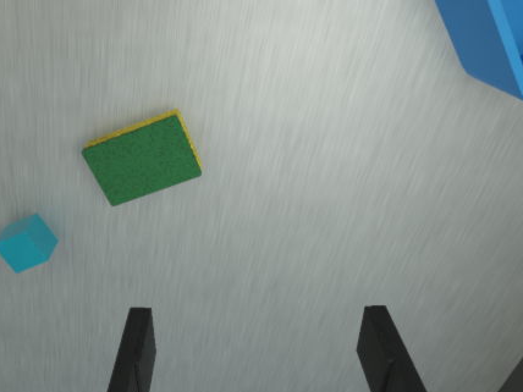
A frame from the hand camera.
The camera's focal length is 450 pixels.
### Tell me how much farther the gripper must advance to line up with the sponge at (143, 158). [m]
Approximately 0.278 m

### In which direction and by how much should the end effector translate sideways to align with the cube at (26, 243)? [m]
0.198 m to the left

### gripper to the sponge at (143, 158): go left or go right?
Left

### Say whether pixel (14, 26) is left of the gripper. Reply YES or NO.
YES

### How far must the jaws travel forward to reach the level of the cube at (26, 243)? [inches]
Approximately 10.4 in

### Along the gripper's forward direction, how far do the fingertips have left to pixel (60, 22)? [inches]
Approximately 11.8 in

